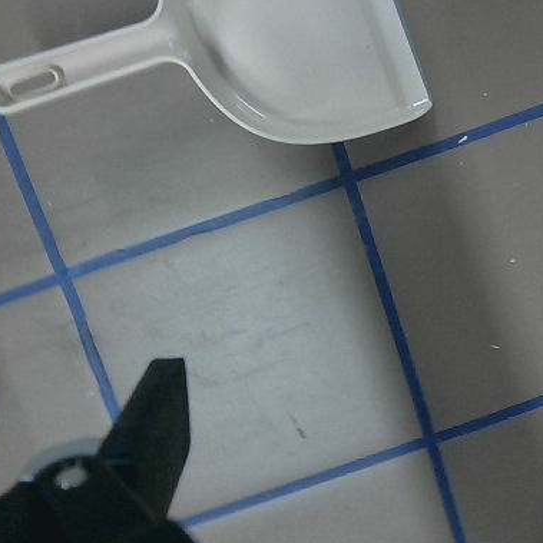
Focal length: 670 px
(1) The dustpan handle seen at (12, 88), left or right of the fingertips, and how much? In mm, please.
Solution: 227 to the left
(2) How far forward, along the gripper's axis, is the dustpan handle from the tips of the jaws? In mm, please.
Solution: 279
